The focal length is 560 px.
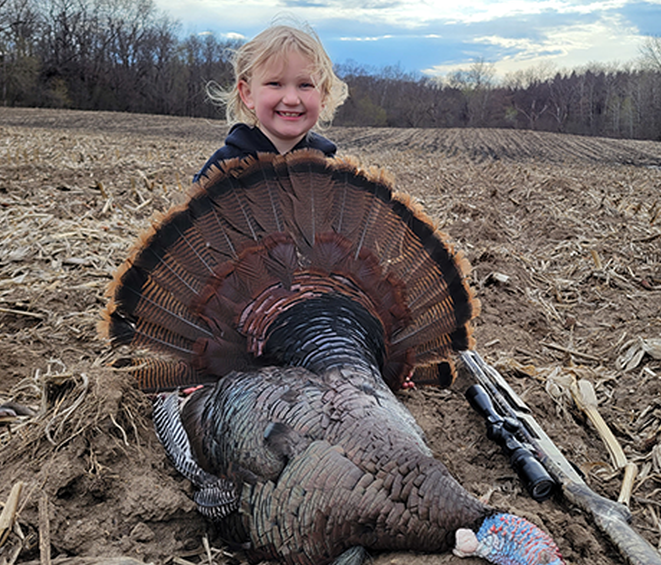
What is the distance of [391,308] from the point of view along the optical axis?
10.4 feet

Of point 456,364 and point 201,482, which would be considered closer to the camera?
point 201,482

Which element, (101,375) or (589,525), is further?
(101,375)

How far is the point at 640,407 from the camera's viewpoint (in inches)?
139

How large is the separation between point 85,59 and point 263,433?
240 ft

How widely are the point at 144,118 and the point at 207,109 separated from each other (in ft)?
86.4

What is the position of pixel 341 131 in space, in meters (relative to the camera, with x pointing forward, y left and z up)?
(35.60, -0.67, 9.56)

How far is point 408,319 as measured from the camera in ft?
10.5

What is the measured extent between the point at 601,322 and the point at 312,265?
120 inches

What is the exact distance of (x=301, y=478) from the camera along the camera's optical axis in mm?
1995

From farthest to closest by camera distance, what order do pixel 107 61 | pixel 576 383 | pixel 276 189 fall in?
pixel 107 61, pixel 576 383, pixel 276 189

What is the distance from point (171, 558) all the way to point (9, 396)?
5.53 feet

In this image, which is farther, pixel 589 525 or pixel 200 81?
pixel 200 81

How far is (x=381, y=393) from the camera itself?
8.02 ft

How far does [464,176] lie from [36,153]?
10.3 metres

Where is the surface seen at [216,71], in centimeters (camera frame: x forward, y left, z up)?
(7171, 1465, 2700)

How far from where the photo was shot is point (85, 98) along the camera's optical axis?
59709mm

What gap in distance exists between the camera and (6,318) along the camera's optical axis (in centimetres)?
428

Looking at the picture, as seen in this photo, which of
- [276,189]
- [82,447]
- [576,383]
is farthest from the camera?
[576,383]

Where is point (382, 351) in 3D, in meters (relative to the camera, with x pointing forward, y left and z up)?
(3.04, -0.29, -0.38)

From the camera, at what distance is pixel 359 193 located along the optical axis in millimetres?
3241

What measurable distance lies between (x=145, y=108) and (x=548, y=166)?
5481cm

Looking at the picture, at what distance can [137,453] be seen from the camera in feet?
9.13
